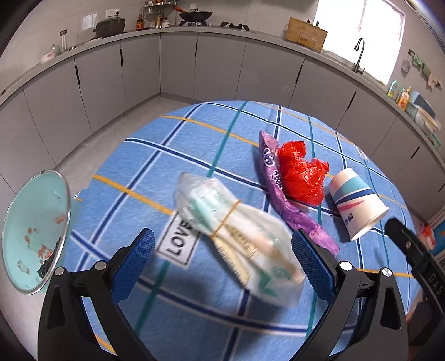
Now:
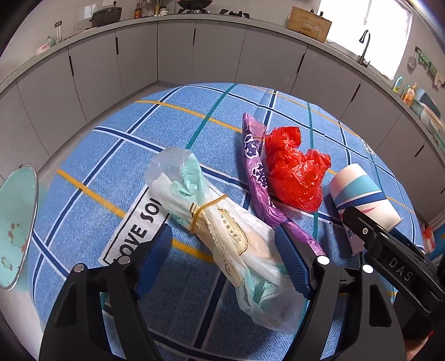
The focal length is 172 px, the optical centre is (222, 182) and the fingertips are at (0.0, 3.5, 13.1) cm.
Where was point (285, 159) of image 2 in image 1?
[295, 167]
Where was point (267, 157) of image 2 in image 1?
[281, 165]
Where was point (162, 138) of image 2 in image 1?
[194, 150]
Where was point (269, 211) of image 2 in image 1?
[286, 205]
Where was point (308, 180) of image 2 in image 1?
[313, 181]
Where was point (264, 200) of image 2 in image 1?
[281, 197]
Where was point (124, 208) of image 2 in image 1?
[171, 207]
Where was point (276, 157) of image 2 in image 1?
[289, 165]
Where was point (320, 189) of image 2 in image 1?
[322, 188]
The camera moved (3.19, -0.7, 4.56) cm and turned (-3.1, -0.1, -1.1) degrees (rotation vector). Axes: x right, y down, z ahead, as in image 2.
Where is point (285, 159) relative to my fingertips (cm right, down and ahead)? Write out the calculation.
In image 1: (295, 167)
Lens distortion: too large to triangulate
Depth ≈ 14.7 cm
Right of the camera ≈ 5.7 cm
Down from the camera ≈ -2.1 cm
Offset = (right, down, depth) - fingertips = (5.7, -2.1, 14.7) - (0.0, 3.5, 13.1) = (5.7, -5.6, 1.6) cm
Would the fingertips close on that exact spot? no
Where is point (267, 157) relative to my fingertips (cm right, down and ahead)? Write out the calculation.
In image 1: (281, 165)
Lens distortion: too large to triangulate
Depth ≈ 16.7 cm
Right of the camera ≈ 4.5 cm
Down from the camera ≈ -2.6 cm
Offset = (right, down, depth) - fingertips = (4.5, -2.6, 16.7) - (0.0, 3.5, 13.1) = (4.5, -6.1, 3.6) cm
Would the fingertips close on that exact spot? no
